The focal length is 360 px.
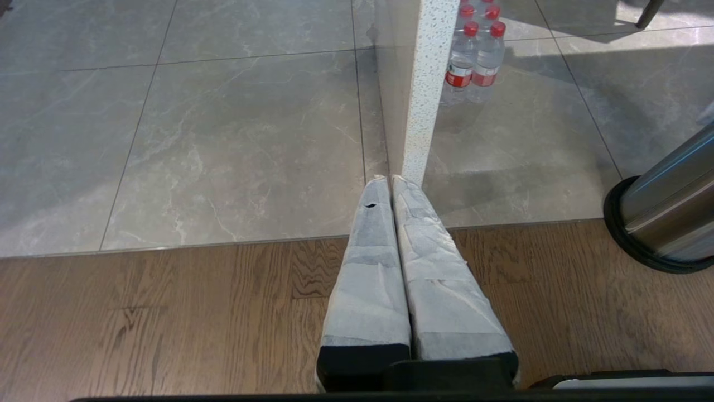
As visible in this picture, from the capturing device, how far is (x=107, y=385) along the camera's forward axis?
67.6 cm

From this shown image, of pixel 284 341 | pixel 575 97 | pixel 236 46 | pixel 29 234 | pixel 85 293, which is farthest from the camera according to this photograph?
pixel 236 46

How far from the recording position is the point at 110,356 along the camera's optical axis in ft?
2.296

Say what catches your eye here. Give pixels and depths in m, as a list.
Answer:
- steel bin [664, 207]: 0.664 m
- white speckled worktop leg [426, 90]: 0.465 m
- wood floor [168, 312]: 0.735 m

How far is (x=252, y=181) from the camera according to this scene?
2.900 ft

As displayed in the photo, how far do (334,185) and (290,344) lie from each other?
367 millimetres

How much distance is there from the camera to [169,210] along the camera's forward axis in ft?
2.787

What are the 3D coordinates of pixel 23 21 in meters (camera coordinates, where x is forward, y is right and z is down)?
(1.223, -1.129, -0.635)

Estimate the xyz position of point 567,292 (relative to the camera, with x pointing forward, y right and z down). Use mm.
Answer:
(735, 430, 171)

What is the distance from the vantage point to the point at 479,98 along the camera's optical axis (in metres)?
0.973

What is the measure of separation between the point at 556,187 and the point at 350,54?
0.687m

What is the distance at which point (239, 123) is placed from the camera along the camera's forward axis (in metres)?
0.975

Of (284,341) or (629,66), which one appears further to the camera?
(629,66)

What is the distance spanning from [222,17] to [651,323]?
4.691ft

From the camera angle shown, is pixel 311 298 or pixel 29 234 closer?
pixel 311 298

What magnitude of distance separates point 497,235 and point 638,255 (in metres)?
0.283

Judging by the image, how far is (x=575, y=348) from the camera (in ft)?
2.254

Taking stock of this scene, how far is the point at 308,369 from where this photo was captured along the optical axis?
677 mm
